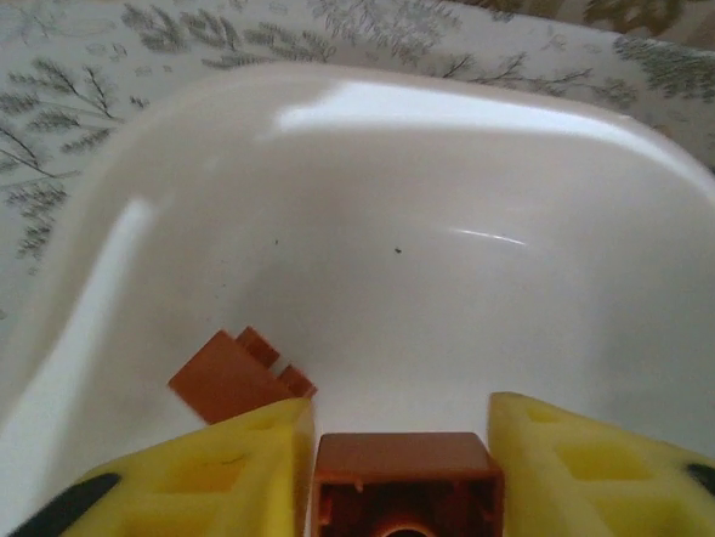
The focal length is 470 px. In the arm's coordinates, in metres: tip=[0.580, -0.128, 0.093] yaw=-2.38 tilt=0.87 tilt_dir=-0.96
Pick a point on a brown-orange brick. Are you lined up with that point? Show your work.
Brown-orange brick: pixel (407, 476)
Spot straight below the gripper: (401, 419)
Gap right in the image ≈ -0.003 m
Gap up in the image ≈ -0.009 m
Image right, in the arm's axes = (cos(yaw), sin(yaw)) = (cos(-2.38), sin(-2.38)) = (-0.724, -0.690)
Image up, in the arm's axes = (-sin(yaw), cos(yaw)) = (0.690, -0.724)
Move = gap right * image right + gap up * image up = -0.003 * (-0.724, -0.690) + (-0.009) * (0.690, -0.724) = (-0.004, 0.009) m
New position = tip + move = (0.580, -0.128) + (-0.004, 0.009) = (0.576, -0.119) m
Length of the move = sqrt((-0.004)^2 + 0.009^2) = 0.010 m
Lined up (within 0.02 m)? 0.010 < 0.02, so yes
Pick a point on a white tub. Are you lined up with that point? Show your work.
White tub: pixel (401, 197)
Spot straight below the gripper: (401, 419)
Gap right in the image ≈ 0.008 m
Gap up in the image ≈ 0.074 m
Image right, in the arm's axes = (cos(yaw), sin(yaw)) = (cos(-2.38), sin(-2.38)) = (-0.724, -0.690)
Image up, in the arm's axes = (-sin(yaw), cos(yaw)) = (0.690, -0.724)
Move = gap right * image right + gap up * image up = 0.008 * (-0.724, -0.690) + 0.074 * (0.690, -0.724) = (0.045, -0.059) m
New position = tip + move = (0.580, -0.128) + (0.045, -0.059) = (0.625, -0.187) m
Length of the move = sqrt(0.045^2 + (-0.059)^2) = 0.074 m
Lined up (within 0.02 m)? 0.074 >= 0.02, so no
